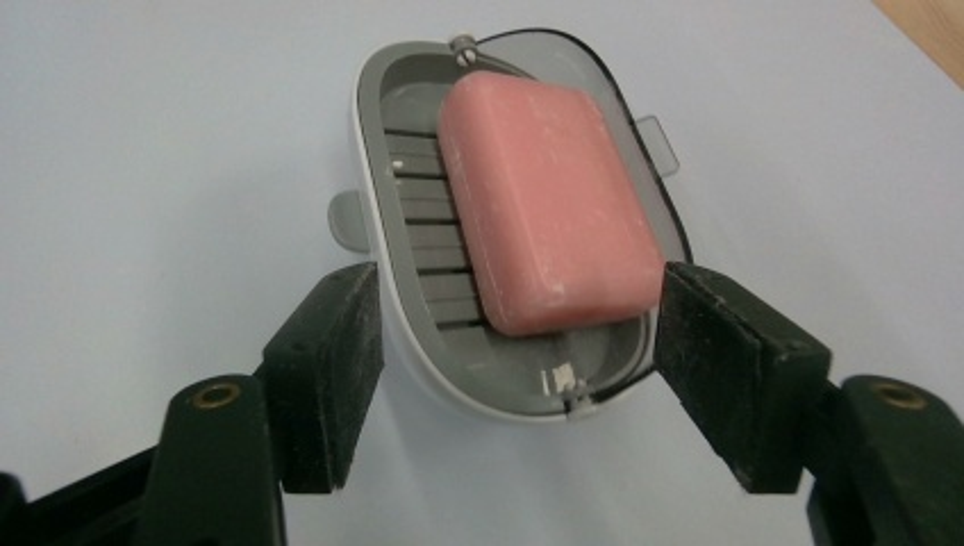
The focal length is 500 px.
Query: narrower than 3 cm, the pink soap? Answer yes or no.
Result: No
